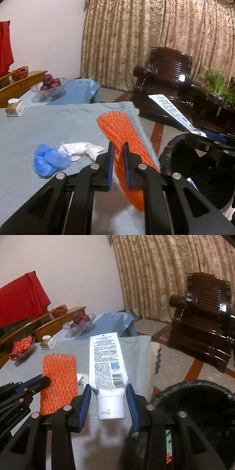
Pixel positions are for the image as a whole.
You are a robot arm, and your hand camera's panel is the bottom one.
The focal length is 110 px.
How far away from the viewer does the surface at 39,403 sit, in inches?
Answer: 11.7 in.
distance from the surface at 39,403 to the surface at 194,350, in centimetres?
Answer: 132.5 cm.
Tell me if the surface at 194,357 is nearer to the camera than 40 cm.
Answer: No.
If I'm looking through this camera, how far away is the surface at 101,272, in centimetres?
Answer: 181.2 cm.
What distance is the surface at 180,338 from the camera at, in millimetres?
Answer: 1094 mm.
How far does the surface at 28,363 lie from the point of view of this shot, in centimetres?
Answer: 55.4 cm.
